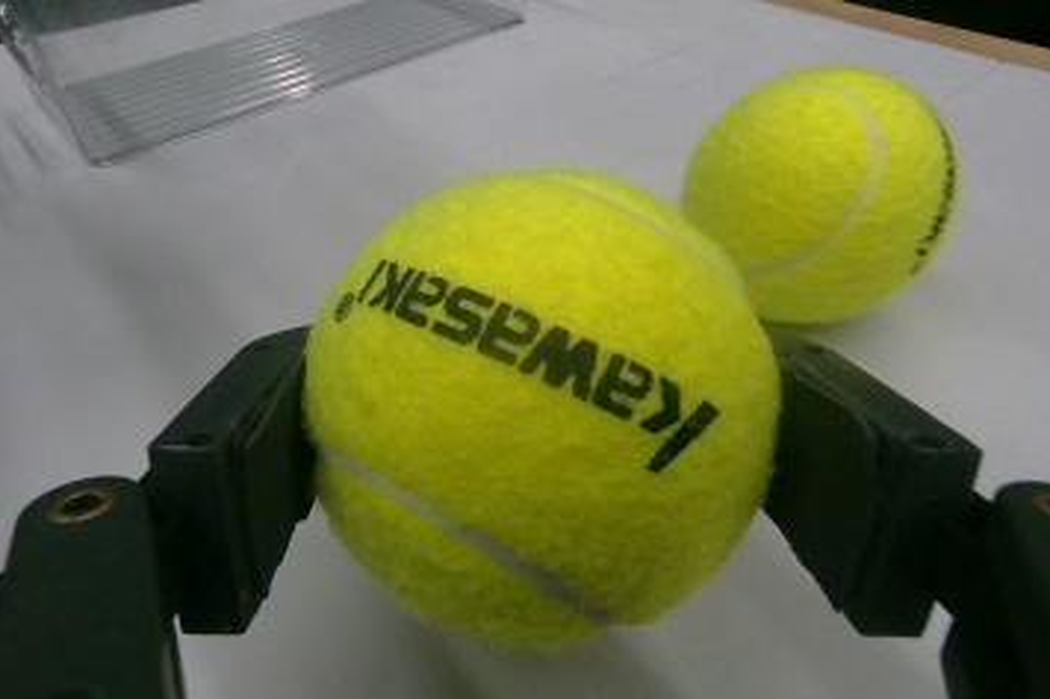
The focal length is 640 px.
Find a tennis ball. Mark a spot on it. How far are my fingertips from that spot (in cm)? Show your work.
Where the fingertips would meet: at (527, 390), depth ≈ 11.2 cm
Tennis ball: at (541, 376), depth ≈ 5.7 cm
Ahead = object depth − fingertip depth = 5.7 − 11.2 = -5.5 cm
Right of the fingertips ≈ -0.3 cm
Down from the fingertips ≈ -0.5 cm
Total distance = √(ahead² + right² + down²) = √((-5.5)² + (-0.3)² + (-0.5)²) = 5.5 cm
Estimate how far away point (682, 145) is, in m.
0.26
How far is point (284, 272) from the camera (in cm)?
20.9
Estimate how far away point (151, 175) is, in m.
0.26
